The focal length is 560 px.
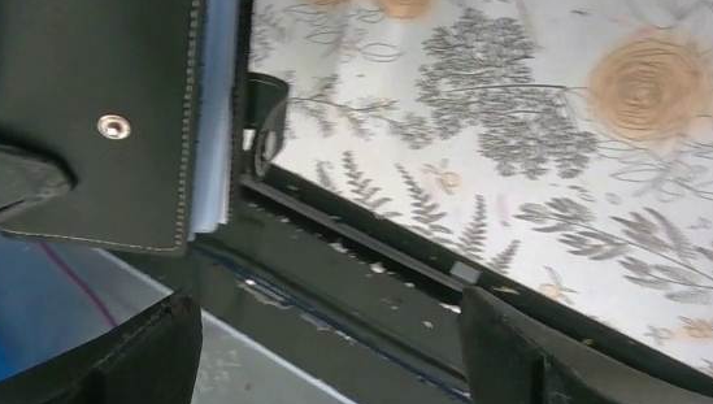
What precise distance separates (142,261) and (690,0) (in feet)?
1.260

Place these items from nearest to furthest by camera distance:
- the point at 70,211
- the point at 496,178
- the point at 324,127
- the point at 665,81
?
the point at 70,211, the point at 665,81, the point at 496,178, the point at 324,127

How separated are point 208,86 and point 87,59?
0.035 m

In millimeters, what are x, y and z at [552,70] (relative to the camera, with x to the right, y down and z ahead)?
(78, -52, 230)

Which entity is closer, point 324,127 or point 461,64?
point 461,64

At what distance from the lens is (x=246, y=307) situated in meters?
0.393

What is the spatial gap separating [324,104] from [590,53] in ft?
0.416

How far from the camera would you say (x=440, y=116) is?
262 mm

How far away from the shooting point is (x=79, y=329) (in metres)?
0.552

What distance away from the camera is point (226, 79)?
176 mm

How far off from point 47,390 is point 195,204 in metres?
0.122

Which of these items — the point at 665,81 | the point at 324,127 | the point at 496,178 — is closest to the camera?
the point at 665,81

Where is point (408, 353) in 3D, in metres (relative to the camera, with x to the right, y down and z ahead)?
(0.031, 0.093, 0.342)

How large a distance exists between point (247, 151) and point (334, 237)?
13.1 cm

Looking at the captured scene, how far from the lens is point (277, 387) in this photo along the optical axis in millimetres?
424

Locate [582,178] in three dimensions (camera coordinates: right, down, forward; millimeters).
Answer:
(96, -10, 244)

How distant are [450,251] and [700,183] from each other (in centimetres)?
11.8

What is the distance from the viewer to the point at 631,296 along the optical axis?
10.15 inches

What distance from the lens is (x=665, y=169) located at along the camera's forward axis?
227 mm

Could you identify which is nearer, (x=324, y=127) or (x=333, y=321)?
(x=324, y=127)

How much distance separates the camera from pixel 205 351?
450 mm

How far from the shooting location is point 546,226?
0.263 metres

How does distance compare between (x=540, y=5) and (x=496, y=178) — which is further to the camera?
(x=496, y=178)
